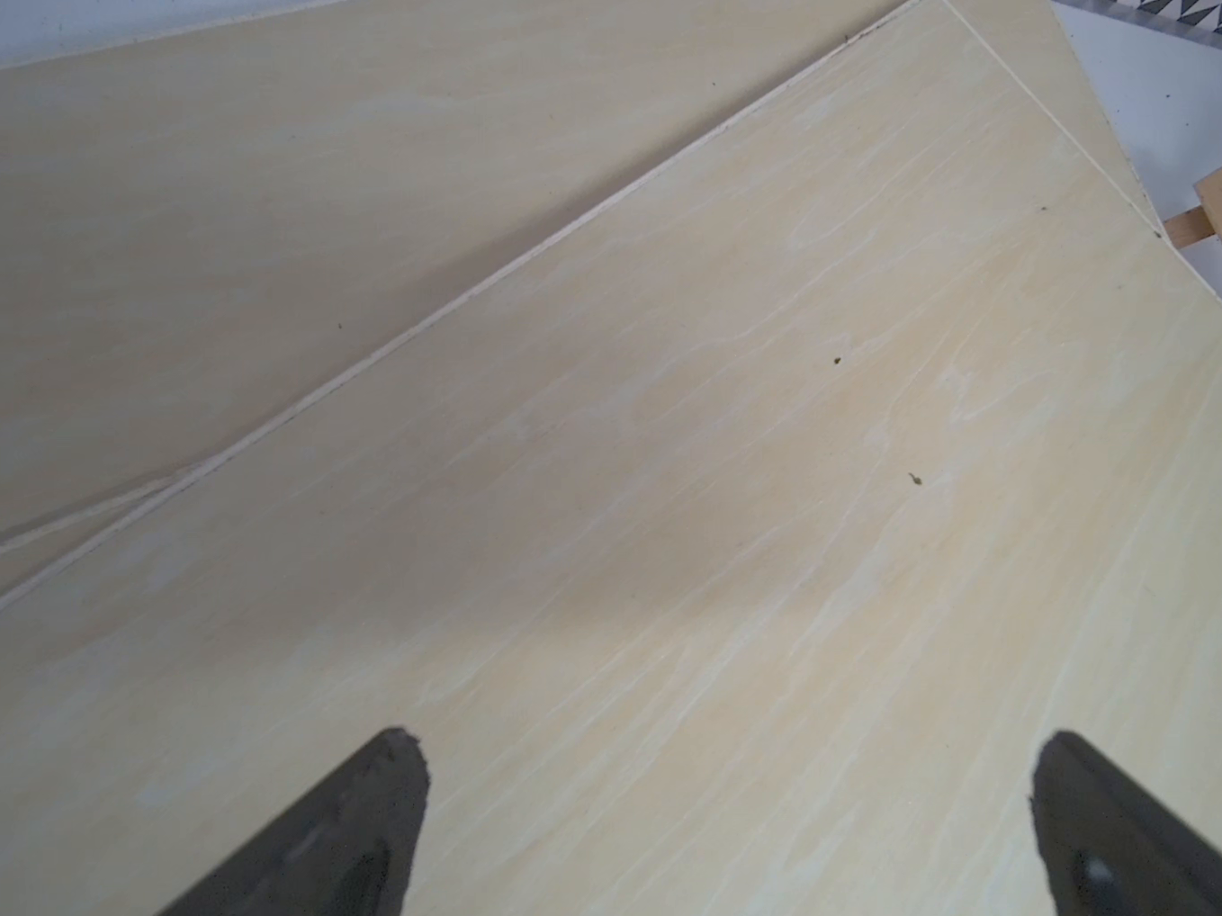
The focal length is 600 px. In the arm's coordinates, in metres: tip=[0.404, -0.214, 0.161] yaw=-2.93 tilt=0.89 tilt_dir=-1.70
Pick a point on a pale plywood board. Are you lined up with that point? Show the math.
Pale plywood board: pixel (128, 238)
Spot straight below the gripper: (550, 751)
Offset right in the picture ≈ -0.141 m
Offset up in the picture ≈ 0.142 m
Picture right, in the arm's axes = (cos(yaw), sin(yaw)) = (cos(-2.93), sin(-2.93)) = (-0.978, -0.210)
Picture up, in the arm's axes = (-sin(yaw), cos(yaw)) = (0.210, -0.978)
Move = offset right · picture right + offset up · picture up = -0.141 · (-0.978, -0.210) + 0.142 · (0.210, -0.978) = (0.168, -0.109) m
Target = tip + move = (0.404, -0.214) + (0.168, -0.109) = (0.572, -0.323) m
Length of the move = √(0.168² + (-0.109)²) = 0.200 m
Lined up (within 0.02 m)? 0.200 ≥ 0.02, so no
